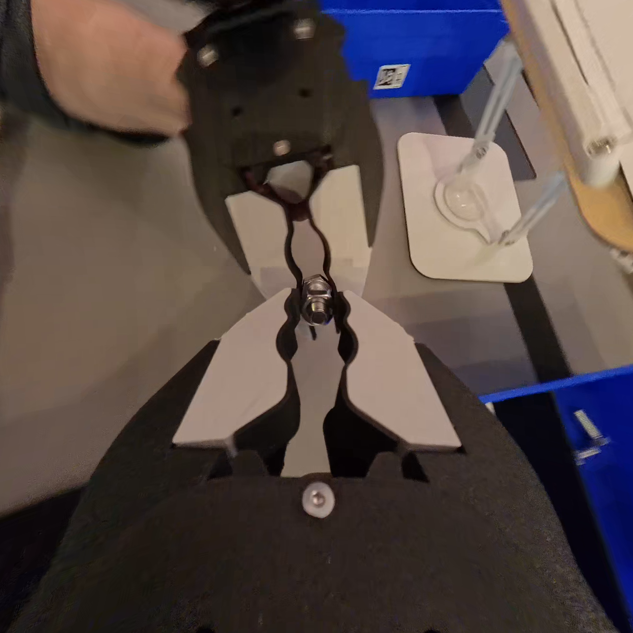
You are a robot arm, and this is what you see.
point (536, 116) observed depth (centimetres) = 43
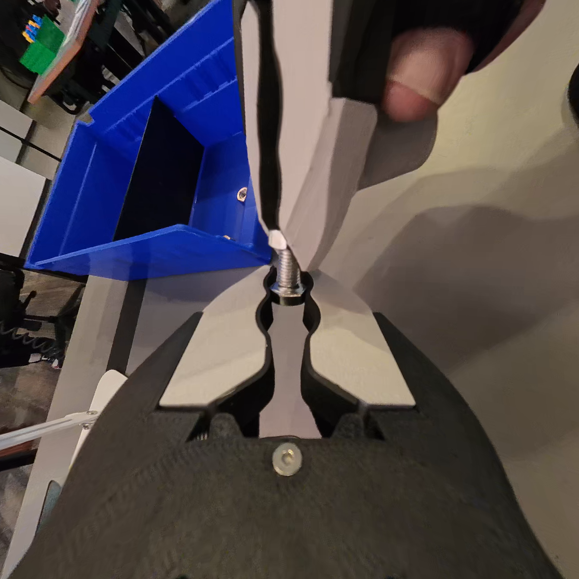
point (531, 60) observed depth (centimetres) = 17
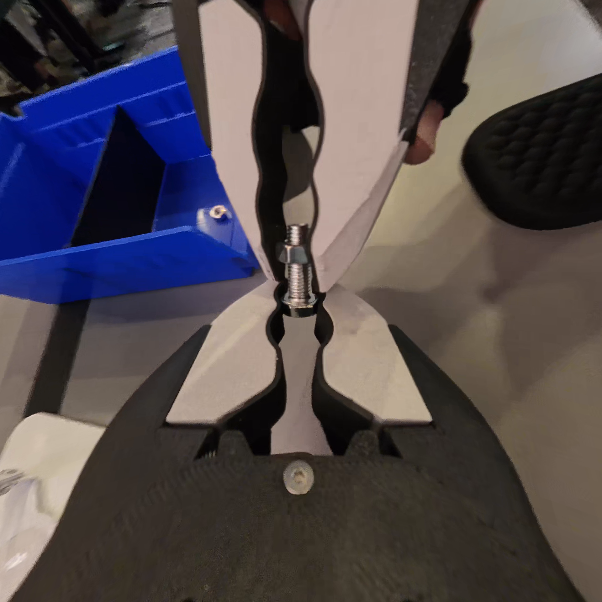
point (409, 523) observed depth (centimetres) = 4
